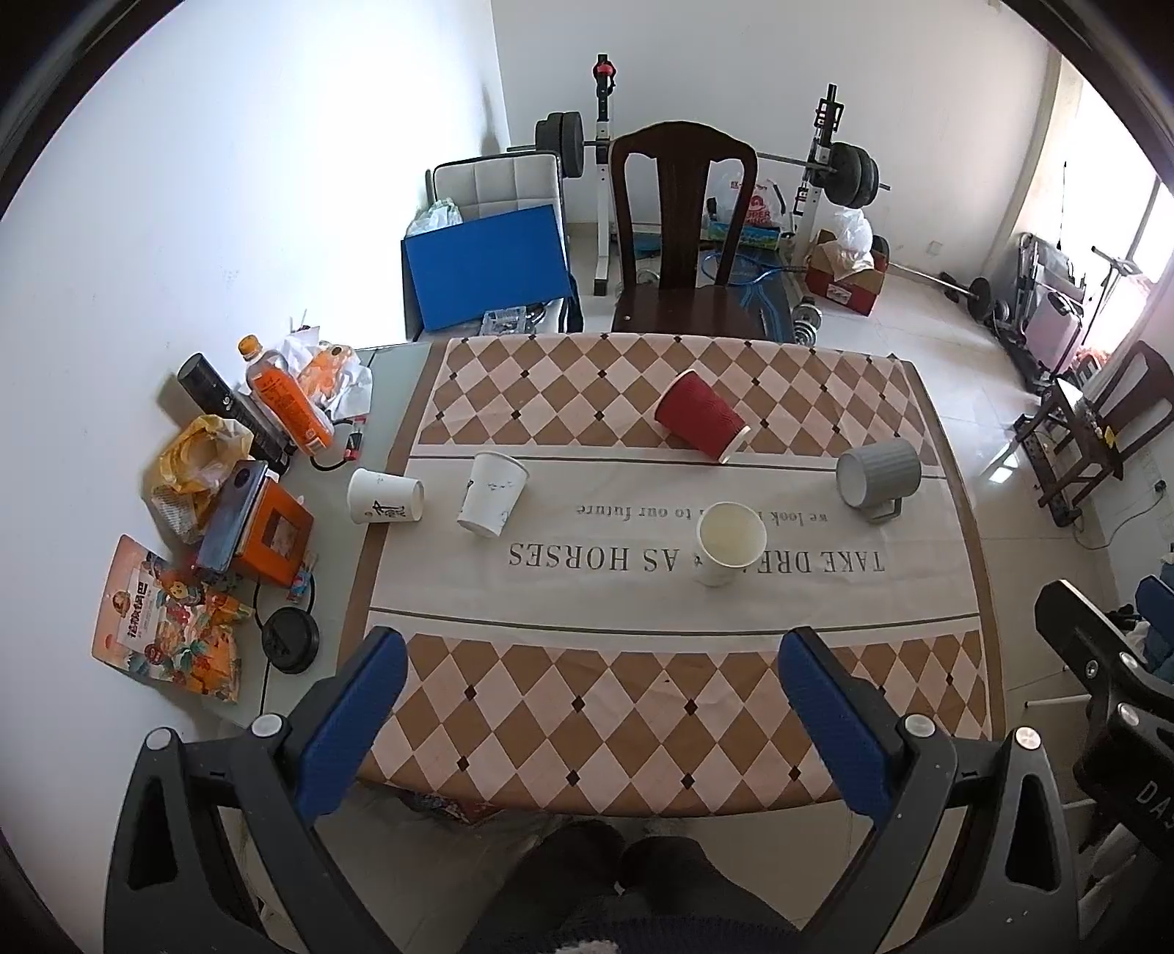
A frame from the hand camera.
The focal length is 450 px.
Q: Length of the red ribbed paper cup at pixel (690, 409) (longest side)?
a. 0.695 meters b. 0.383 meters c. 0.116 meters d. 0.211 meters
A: c. 0.116 meters
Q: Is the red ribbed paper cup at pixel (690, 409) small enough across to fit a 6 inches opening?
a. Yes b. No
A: a. Yes
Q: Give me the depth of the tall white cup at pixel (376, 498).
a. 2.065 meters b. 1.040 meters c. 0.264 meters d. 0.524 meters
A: d. 0.524 meters
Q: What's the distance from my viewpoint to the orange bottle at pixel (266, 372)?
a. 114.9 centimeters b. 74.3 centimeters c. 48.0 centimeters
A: c. 48.0 centimeters
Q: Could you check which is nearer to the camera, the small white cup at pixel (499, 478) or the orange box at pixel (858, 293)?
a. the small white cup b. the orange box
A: a. the small white cup
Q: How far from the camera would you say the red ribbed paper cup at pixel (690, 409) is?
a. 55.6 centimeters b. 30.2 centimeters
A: a. 55.6 centimeters
